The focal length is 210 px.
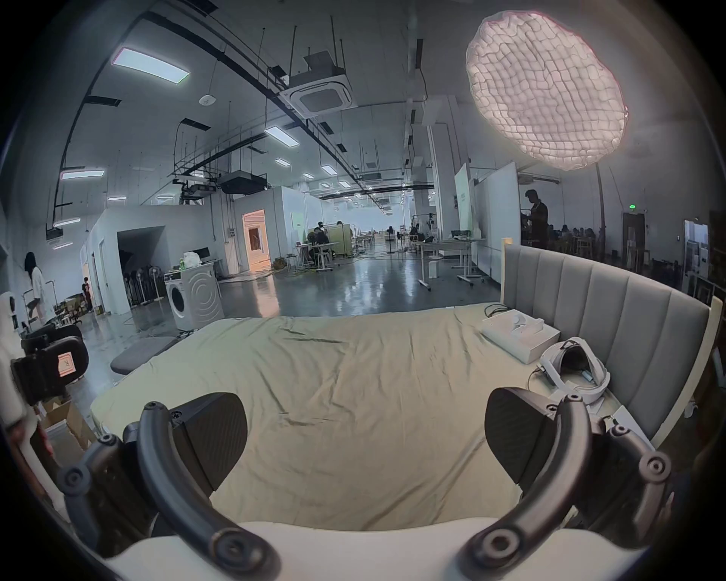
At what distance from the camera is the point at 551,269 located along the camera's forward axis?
65.1 cm

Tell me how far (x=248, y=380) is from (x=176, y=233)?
7.54 metres

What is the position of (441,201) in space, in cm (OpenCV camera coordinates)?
(222.2, -254.8, 555.1)

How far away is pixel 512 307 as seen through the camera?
1002mm

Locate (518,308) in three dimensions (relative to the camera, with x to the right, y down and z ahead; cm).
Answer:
(81.1, 8.9, 93.4)

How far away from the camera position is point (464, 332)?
0.88 meters

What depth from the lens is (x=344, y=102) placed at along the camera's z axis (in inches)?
106.35

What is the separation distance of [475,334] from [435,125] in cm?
669.7

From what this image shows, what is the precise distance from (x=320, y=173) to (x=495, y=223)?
641.7 cm

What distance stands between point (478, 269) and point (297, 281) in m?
4.19

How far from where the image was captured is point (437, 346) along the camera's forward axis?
810 millimetres

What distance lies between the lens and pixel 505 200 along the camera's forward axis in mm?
2426

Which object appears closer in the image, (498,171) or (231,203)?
(498,171)

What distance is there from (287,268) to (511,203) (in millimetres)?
6521

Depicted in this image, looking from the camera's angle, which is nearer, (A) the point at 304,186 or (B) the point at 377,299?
(B) the point at 377,299

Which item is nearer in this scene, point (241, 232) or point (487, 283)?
point (487, 283)

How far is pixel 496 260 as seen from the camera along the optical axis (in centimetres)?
305.3

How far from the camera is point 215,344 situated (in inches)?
38.08

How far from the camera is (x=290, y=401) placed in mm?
574

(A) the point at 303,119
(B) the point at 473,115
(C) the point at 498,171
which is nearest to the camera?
(C) the point at 498,171

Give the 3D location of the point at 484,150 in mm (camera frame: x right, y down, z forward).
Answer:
(3849, -4453, 5196)

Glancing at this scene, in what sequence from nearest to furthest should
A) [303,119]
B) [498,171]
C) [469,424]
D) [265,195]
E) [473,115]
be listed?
[469,424], [498,171], [303,119], [473,115], [265,195]

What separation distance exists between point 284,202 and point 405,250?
4516 mm
